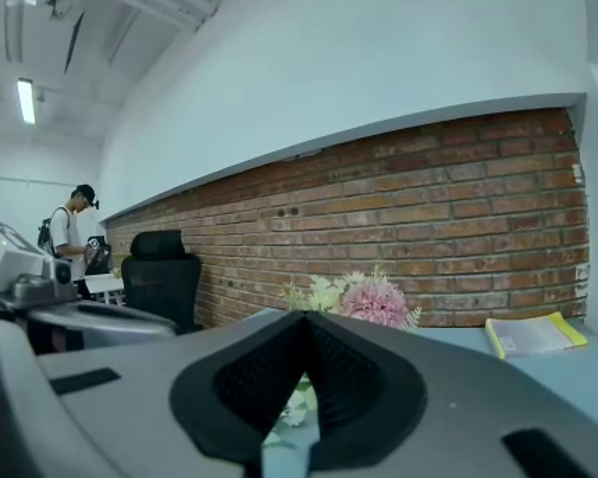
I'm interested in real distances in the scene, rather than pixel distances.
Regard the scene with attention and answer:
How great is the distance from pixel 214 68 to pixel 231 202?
83.4cm

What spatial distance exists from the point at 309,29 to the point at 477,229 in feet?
3.264

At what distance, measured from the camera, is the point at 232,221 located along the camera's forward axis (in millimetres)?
1103

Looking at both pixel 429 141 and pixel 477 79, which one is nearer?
pixel 477 79

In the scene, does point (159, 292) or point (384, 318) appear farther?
point (159, 292)

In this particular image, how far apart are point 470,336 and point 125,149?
3339 millimetres

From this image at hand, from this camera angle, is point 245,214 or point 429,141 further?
point 245,214

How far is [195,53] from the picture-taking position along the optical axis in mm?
1126

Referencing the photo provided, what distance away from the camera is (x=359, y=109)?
558 mm

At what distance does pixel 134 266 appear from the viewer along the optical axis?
1.106 meters

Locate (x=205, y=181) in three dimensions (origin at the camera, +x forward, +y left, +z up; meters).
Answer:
(1.103, 0.533, 0.315)

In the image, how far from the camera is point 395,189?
2.145 feet

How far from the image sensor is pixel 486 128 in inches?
18.27

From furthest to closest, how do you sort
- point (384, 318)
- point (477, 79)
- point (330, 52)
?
point (330, 52)
point (477, 79)
point (384, 318)

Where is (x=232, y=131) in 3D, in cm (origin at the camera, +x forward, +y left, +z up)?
(87.9, 31.4, 49.6)

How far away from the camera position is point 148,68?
1789 mm

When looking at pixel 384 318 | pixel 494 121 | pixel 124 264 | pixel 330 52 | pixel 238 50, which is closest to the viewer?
pixel 384 318

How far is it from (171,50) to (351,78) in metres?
2.136

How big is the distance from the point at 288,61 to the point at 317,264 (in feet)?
2.802

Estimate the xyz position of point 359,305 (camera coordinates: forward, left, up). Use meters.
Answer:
(0.223, -0.065, -0.073)

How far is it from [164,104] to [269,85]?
1249 millimetres

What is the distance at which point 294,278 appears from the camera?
2.977ft

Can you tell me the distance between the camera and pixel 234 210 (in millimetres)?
1091
